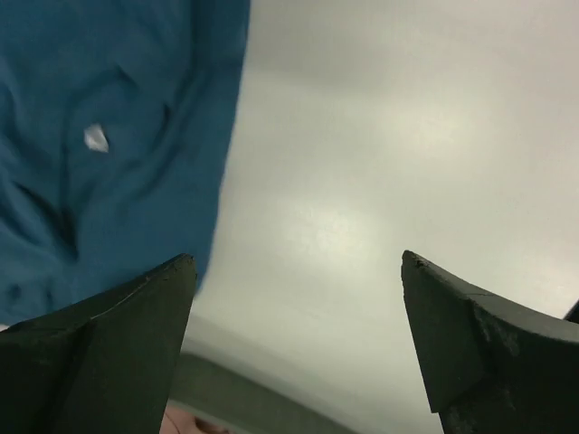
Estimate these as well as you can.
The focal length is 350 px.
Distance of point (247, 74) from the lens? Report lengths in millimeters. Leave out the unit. 222
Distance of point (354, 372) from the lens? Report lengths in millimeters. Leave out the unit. 320
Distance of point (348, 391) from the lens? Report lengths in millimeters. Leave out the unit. 331
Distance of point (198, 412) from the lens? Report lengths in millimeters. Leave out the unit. 280
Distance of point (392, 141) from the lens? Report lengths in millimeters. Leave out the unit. 232
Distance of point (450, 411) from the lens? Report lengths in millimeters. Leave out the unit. 100
